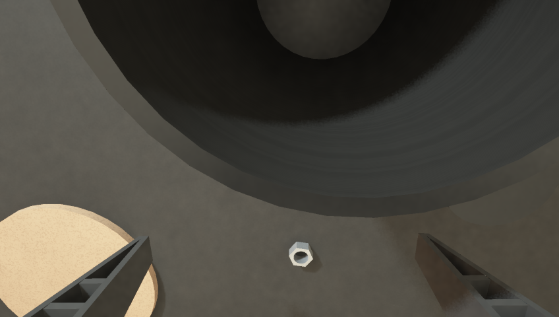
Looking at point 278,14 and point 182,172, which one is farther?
point 182,172

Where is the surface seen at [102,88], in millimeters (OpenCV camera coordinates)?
(-71, -28, 128)

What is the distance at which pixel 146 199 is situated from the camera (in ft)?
0.478

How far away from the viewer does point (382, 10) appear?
108 millimetres

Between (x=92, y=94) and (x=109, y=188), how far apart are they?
0.042 metres

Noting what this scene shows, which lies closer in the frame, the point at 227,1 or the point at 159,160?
the point at 227,1

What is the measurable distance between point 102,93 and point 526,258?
197mm

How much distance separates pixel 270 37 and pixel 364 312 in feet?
0.453

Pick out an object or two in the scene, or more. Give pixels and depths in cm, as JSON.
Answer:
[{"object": "nut", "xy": [300, 259], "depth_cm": 15.0}, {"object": "coaster", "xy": [60, 255], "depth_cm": 15.5}]

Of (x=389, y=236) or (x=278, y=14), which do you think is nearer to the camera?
(x=278, y=14)

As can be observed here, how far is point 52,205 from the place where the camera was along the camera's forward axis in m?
0.149

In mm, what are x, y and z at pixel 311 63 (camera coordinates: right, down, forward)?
(11, -32, 109)

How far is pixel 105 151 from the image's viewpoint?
0.138 meters

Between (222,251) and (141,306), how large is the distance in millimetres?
54

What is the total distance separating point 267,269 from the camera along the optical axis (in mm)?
156

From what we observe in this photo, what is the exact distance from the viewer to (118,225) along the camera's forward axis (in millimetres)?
152

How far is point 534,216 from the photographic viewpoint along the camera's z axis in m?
0.138

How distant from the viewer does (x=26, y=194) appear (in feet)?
0.487
